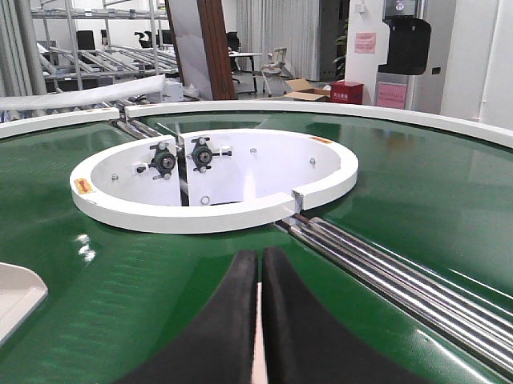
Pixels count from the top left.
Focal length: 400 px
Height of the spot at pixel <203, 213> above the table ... 1.5 inches
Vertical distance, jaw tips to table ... 9.9 inches
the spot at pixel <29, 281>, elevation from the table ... 0.7 inches
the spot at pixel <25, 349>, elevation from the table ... 0.0 inches
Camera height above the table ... 12.7 inches
